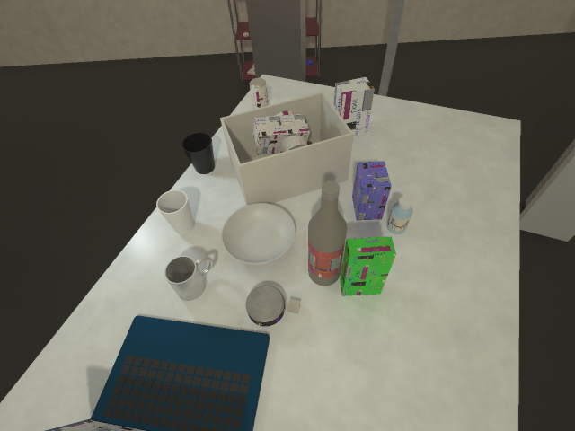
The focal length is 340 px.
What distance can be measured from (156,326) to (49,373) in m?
0.227

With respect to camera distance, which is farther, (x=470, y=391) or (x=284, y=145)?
(x=284, y=145)

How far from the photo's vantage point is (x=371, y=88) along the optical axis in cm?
96.8

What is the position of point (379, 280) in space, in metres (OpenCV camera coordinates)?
(0.194, 0.137, 0.716)

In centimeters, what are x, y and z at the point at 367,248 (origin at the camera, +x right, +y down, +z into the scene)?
(15.0, 6.2, 64.2)

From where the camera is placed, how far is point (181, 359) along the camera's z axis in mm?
695

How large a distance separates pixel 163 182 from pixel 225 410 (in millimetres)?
1657

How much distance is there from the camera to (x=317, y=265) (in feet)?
2.370

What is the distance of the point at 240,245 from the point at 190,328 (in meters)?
0.230

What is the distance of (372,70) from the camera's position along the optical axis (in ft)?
8.809

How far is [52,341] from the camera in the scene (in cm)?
74.3

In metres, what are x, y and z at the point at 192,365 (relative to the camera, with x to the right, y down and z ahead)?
(-0.191, 0.304, 0.686)

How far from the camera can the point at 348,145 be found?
2.868ft

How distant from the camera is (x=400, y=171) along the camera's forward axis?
39.32 inches

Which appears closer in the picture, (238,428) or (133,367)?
(238,428)

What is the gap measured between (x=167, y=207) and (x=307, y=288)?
411mm

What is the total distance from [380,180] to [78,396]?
2.577 ft

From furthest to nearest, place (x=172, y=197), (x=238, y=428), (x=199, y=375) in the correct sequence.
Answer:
(x=172, y=197) > (x=199, y=375) > (x=238, y=428)

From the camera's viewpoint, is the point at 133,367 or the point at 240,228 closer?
the point at 133,367

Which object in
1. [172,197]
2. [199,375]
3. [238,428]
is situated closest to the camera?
[238,428]

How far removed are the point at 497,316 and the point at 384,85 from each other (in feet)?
6.131

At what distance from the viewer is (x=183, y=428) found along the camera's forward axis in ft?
2.036

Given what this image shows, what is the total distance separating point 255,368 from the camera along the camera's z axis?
0.678 meters
